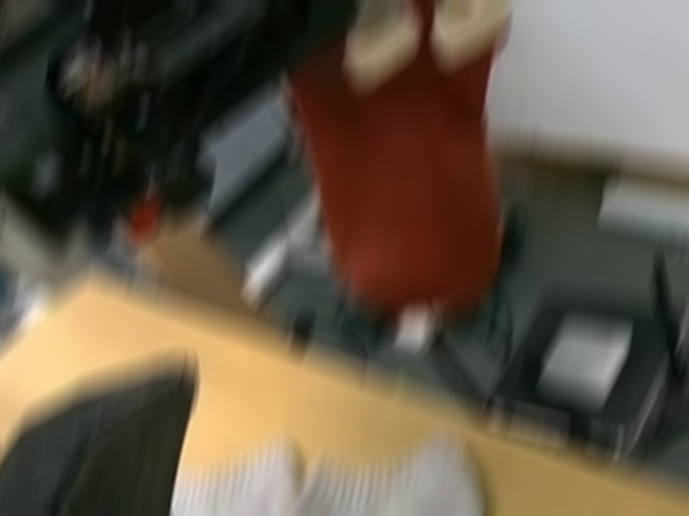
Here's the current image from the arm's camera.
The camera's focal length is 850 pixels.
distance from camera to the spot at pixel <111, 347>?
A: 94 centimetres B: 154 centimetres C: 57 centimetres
C: 57 centimetres
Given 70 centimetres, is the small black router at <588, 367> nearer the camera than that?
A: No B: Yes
A: No
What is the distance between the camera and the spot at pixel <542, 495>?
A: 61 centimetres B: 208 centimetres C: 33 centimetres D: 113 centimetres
C: 33 centimetres
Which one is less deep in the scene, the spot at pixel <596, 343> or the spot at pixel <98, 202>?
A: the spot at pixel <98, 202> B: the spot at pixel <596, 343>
A: the spot at pixel <98, 202>
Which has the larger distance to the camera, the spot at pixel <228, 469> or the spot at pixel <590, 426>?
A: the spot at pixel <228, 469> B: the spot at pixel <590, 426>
B: the spot at pixel <590, 426>
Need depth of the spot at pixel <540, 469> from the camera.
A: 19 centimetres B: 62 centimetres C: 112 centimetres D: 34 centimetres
D: 34 centimetres
